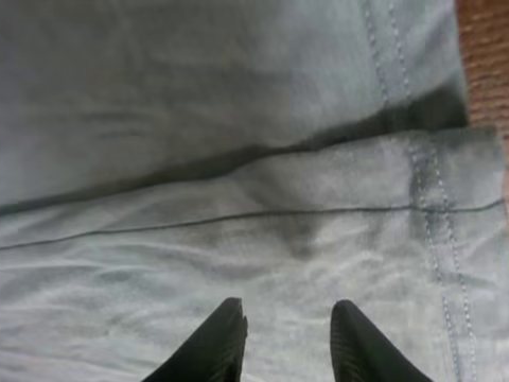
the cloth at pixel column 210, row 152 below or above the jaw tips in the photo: above
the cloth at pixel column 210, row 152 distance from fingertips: 5 cm
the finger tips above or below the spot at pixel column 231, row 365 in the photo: above
